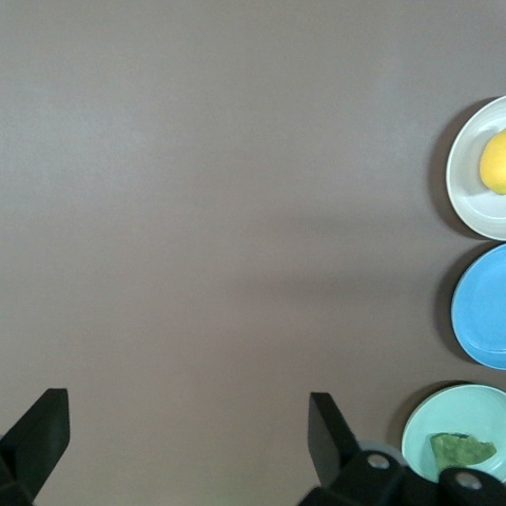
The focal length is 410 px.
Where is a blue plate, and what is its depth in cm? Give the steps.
Location: (501, 297)
Endpoints: (500, 246), (500, 368)
Apparent size = 368 - 246 = 122 px
Physical size ≈ 18.7 cm
Depth = focal length × physical size / apparent size = 410 × 18.7 / 122 = 62.8 cm
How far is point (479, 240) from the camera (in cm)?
59.1
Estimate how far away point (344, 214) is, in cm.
57.8
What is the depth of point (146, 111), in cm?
54.5
